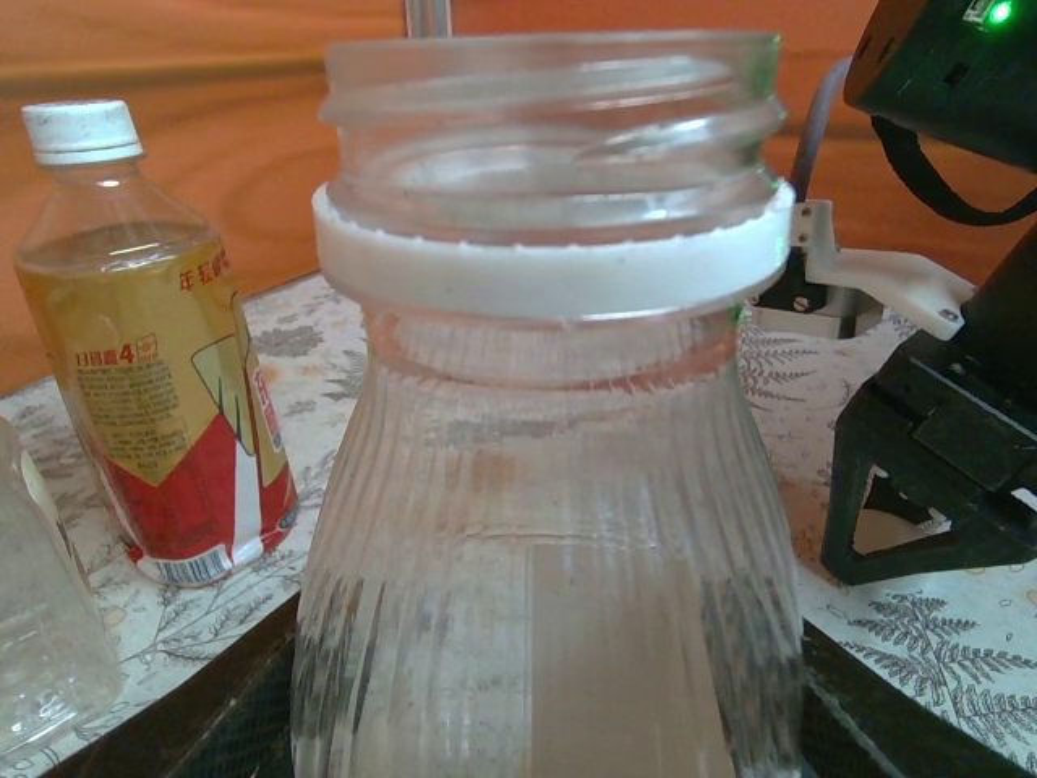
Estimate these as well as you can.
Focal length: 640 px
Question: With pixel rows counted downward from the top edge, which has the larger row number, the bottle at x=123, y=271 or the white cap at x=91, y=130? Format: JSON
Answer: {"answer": "the bottle"}

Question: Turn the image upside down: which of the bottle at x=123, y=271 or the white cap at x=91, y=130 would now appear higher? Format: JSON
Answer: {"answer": "the bottle"}

